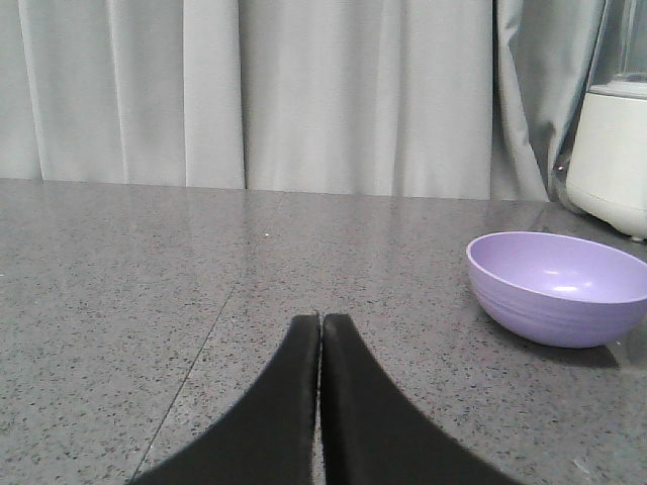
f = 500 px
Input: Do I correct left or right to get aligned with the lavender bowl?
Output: right
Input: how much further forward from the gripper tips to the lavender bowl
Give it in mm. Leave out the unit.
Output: 293
